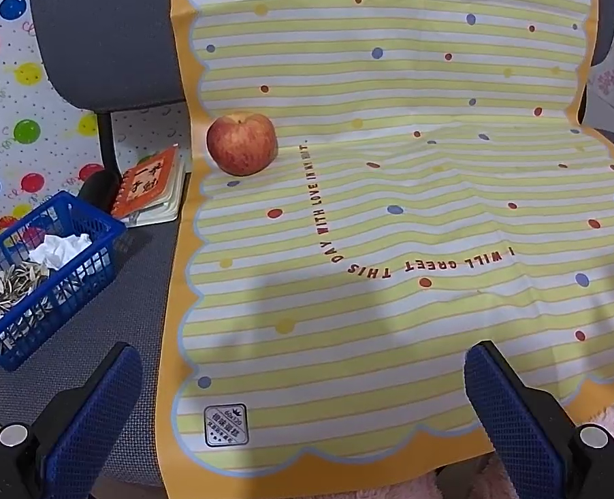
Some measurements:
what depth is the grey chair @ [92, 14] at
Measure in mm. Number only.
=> 388
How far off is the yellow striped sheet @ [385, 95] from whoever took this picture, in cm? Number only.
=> 49.8
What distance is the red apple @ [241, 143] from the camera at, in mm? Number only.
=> 437
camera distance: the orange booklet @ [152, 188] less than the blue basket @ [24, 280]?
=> No.
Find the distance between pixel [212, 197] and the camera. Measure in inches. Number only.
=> 17.6
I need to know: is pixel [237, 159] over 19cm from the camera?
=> Yes.
